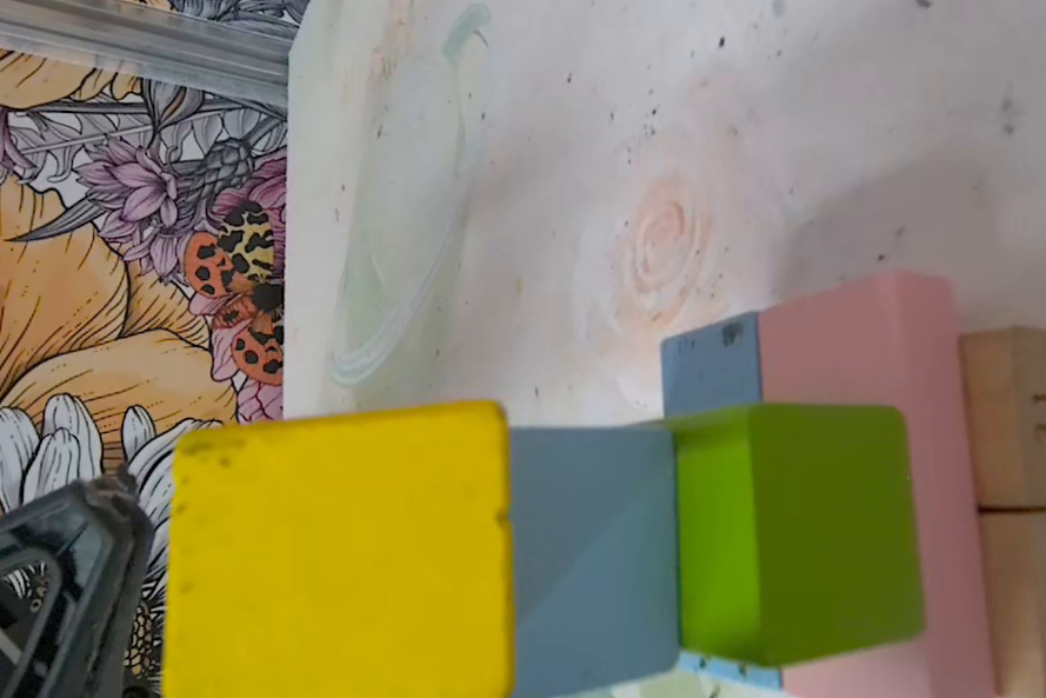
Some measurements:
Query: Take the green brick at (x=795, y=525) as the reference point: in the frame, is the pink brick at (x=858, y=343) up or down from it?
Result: up
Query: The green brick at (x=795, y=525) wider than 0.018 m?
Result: yes
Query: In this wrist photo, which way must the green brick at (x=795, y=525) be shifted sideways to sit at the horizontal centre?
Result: left
